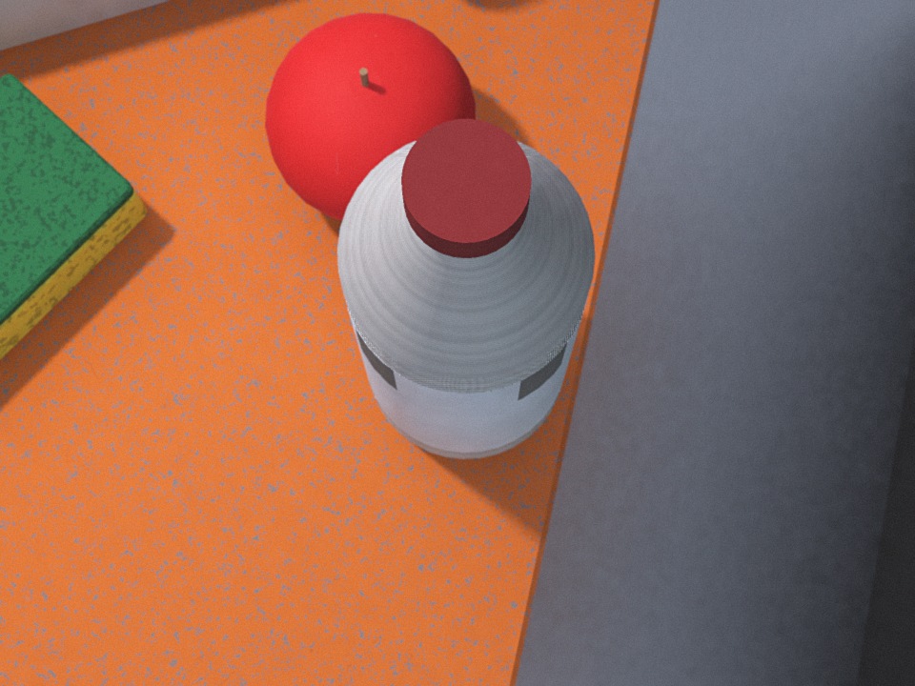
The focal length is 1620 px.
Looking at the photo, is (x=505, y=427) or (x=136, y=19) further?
(x=136, y=19)

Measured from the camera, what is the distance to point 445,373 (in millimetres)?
425

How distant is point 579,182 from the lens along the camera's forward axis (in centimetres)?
58.3

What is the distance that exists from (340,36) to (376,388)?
116 mm

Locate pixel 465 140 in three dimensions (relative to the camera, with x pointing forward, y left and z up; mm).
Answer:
(376, -2, 47)

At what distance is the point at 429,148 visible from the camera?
37.6 cm

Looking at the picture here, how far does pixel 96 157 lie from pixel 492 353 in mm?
200

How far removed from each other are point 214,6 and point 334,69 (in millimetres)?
97

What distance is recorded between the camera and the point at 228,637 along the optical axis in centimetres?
54.8

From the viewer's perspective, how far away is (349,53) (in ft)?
1.72

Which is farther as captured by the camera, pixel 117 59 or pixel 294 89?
pixel 117 59

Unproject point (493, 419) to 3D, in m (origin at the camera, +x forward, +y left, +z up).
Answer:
(0.491, -0.011, -0.023)

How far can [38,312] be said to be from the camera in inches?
22.22

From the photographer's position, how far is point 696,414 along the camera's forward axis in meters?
1.50

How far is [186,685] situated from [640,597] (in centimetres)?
95.7

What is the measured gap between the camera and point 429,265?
0.40 m

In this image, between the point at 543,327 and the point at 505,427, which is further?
the point at 505,427

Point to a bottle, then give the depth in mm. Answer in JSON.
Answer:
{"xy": [466, 286], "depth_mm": 399}
